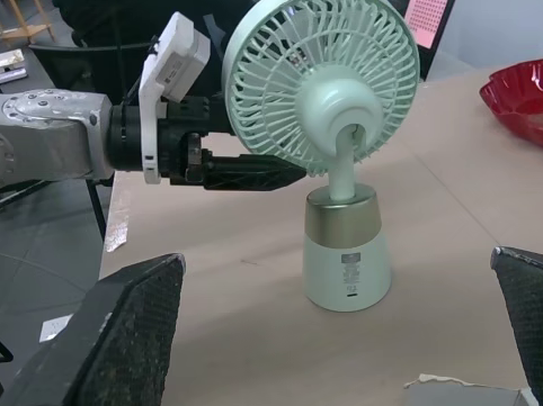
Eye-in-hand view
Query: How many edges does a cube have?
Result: A cube has 12 edges.
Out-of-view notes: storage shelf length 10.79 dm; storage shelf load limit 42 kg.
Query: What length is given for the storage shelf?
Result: The storage shelf's length is given as 10.79 dm.
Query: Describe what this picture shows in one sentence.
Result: A robot arm with a black gripper reaches toward a pale green desk fan standing on a light brown tabletop, with a red dish at the right edge and dark gripper jaws in the foreground.
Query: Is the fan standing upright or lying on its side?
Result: The fan is standing upright.
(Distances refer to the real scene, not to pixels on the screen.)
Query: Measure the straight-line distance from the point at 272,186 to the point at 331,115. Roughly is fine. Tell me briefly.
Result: Looks like 8 centimeters.
